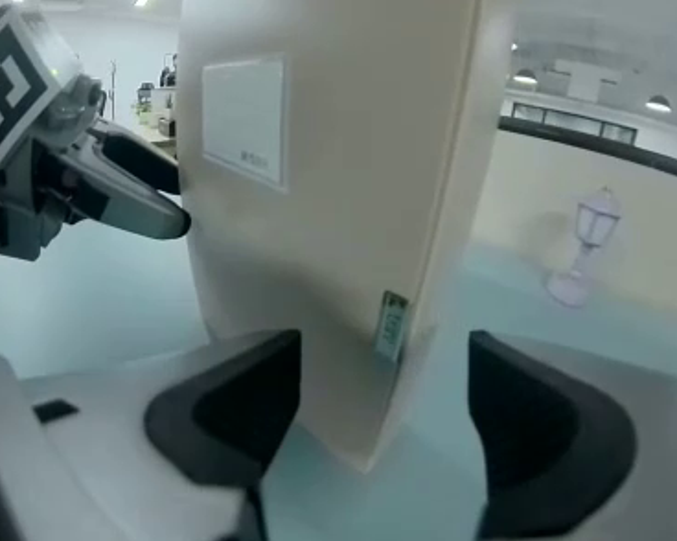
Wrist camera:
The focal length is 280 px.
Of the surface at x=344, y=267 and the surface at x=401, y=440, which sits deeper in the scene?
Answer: surface at x=401, y=440
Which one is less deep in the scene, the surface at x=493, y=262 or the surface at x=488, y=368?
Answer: surface at x=488, y=368
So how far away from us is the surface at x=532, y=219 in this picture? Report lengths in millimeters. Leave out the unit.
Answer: 449
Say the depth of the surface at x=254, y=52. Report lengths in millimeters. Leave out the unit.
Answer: 100
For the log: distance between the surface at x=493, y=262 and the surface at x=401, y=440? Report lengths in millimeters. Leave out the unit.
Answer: 377
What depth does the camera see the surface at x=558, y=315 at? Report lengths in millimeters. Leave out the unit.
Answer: 346
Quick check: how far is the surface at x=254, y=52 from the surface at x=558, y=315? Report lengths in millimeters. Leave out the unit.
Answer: 474
